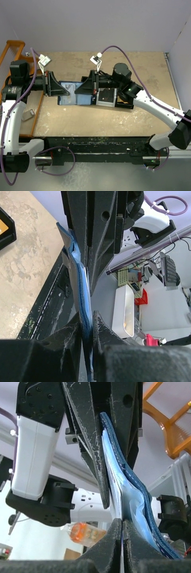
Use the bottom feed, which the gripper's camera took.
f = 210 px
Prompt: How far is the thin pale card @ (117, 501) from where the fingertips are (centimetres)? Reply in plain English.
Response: The distance from the fingertips to the thin pale card @ (117, 501) is 1.8 centimetres.

